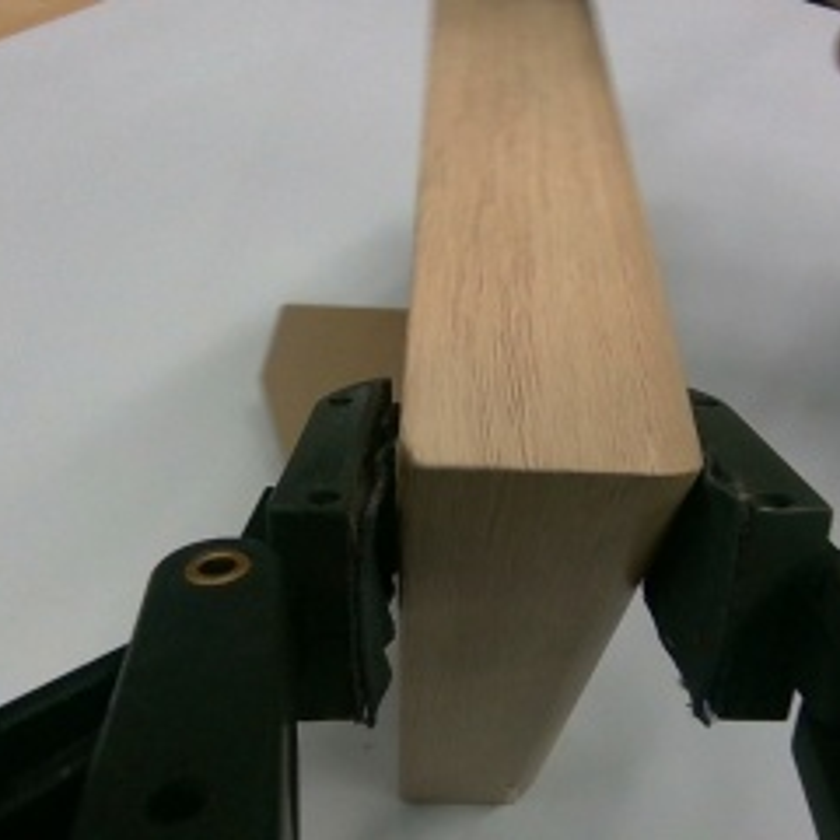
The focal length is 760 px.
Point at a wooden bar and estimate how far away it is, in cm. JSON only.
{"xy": [551, 463], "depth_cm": 6.1}
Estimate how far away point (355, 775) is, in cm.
16.2
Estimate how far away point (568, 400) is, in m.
0.066
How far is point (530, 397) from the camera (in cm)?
6.6
